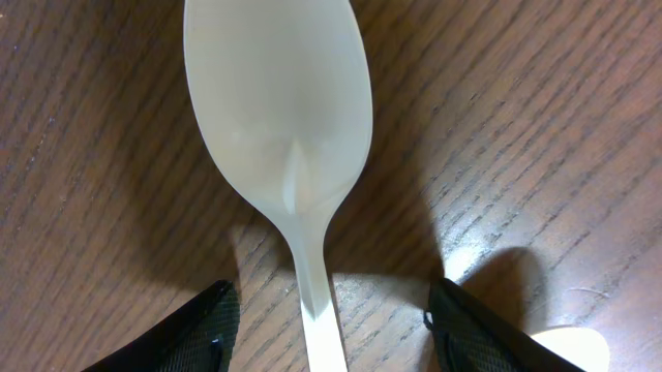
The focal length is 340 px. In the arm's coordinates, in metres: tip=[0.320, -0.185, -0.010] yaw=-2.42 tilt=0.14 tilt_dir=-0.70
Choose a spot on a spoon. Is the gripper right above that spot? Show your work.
Spoon: pixel (276, 66)
Going straight down, the gripper lands at: (327, 302)
Error right in the picture ≈ -0.011 m
Error up in the picture ≈ 0.064 m
Picture right, in the arm's axes = (cos(yaw), sin(yaw)) = (cos(-2.42), sin(-2.42)) = (-0.751, -0.661)
Picture up, in the arm's axes = (-sin(yaw), cos(yaw)) = (0.661, -0.751)
Move = error right × picture right + error up × picture up = -0.011 × (-0.751, -0.661) + 0.064 × (0.661, -0.751) = (0.051, -0.041) m
Goal = tip + move = (0.320, -0.185) + (0.051, -0.041) = (0.371, -0.226) m
Length of the move = √(0.051² + (-0.041)²) = 0.065 m
Lined up (within 0.02 m)? 0.065 ≥ 0.02, so no
